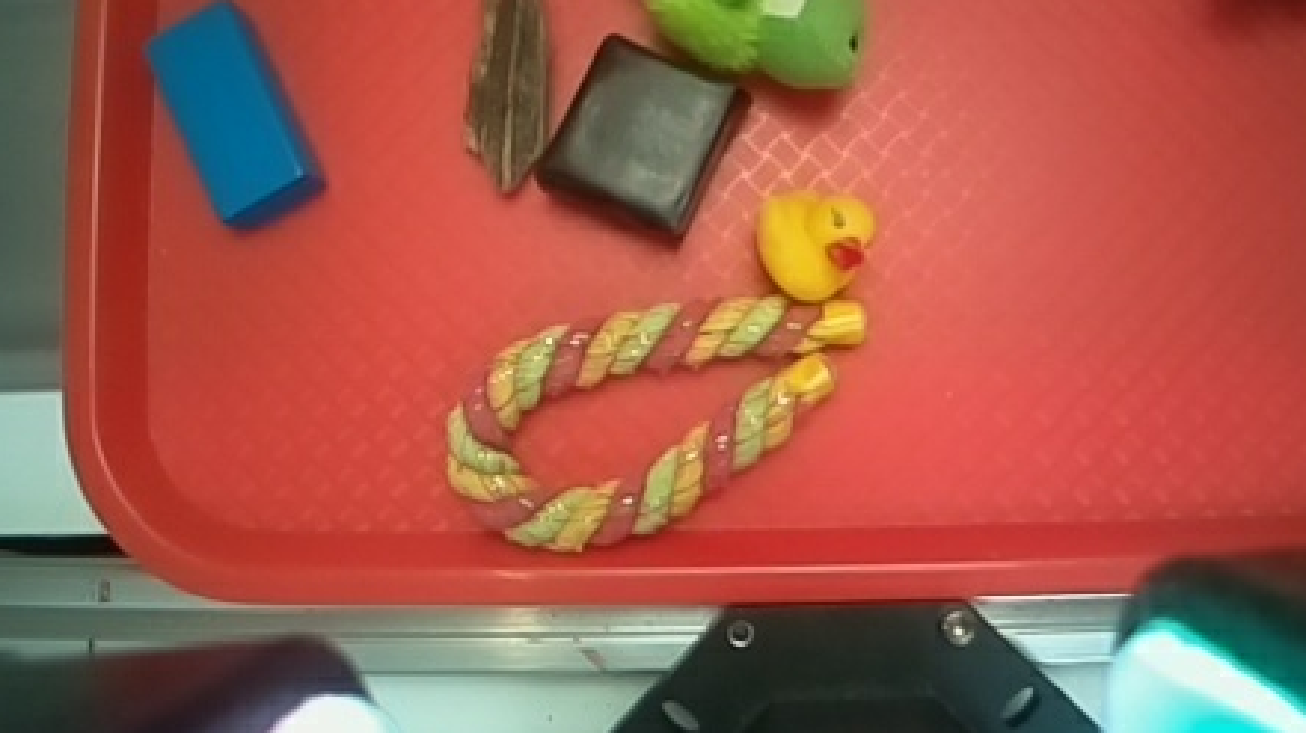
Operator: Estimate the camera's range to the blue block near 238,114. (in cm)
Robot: approx. 26.9 cm
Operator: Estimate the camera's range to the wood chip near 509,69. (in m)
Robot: approx. 0.278 m
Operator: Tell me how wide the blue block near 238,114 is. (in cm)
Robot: approx. 3.2 cm
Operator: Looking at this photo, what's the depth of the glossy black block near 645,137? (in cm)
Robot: approx. 26.4 cm
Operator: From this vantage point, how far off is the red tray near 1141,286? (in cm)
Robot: approx. 28.1 cm
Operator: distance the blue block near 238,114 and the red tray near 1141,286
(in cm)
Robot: approx. 26.1 cm
